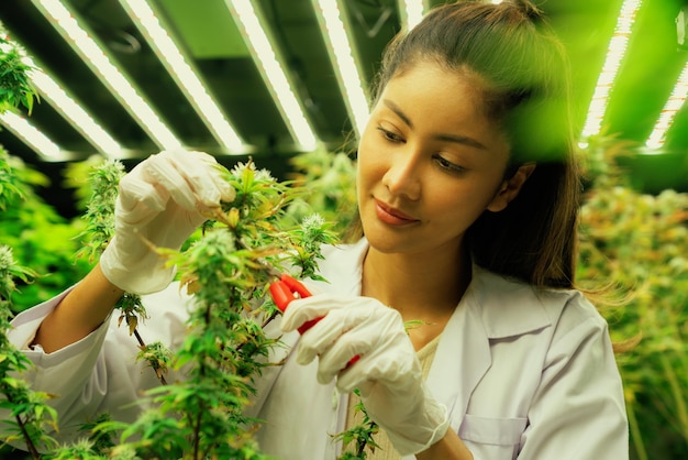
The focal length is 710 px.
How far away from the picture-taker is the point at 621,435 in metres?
1.32

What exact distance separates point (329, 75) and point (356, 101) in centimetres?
32

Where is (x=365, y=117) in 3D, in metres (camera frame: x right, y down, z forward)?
(0.12, -0.65, 4.12)

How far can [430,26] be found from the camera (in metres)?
1.50

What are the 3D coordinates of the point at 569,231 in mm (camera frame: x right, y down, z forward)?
(514, 4, 1623)

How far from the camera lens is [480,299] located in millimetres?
1592

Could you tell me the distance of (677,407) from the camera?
3553 millimetres

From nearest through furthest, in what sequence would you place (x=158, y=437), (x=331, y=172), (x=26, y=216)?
(x=158, y=437), (x=26, y=216), (x=331, y=172)

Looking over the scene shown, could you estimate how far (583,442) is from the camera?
1287mm

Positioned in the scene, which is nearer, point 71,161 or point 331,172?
point 331,172

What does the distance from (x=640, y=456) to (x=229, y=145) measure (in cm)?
320

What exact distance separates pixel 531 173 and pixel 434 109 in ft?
1.32

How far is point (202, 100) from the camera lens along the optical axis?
4207 millimetres

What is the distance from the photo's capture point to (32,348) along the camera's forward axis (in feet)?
3.81

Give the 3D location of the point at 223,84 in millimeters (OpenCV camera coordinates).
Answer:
(-710, -860, 4207)

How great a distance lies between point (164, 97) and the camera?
14.6ft

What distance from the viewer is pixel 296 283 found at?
1.00 m

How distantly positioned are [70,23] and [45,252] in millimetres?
1620

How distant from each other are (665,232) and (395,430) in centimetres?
295

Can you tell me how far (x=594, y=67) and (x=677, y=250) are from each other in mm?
3117

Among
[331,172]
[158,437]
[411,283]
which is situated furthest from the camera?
[331,172]

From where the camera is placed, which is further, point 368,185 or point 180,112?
point 180,112
